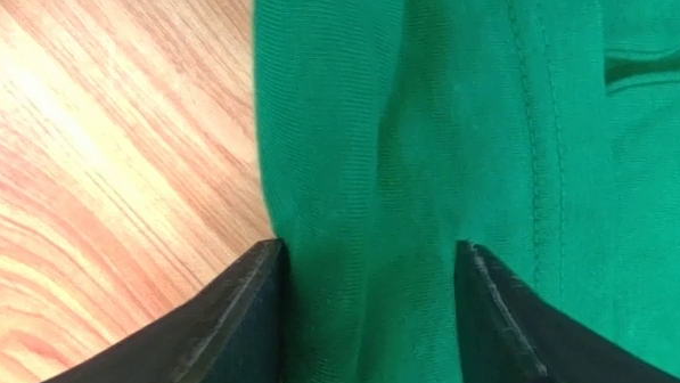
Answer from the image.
Guess how far the spot at (46, 238) is from the lens. A rough figure will do.

16 centimeters

What depth does the camera see the spot at (591, 243) at? A rough figure will do.

17 centimeters

How far from the camera would you say the spot at (296, 2) is? A rough figure will do.

15 centimeters

How far is the spot at (395, 327) to the spot at (174, 300)? A rough figure will do.

5 centimeters

how far apart the spot at (591, 243) and the spot at (85, 265)
A rough figure will do.

12 centimeters

Distance of the spot at (85, 265) from the lens? A rough figure will do.

17 centimeters

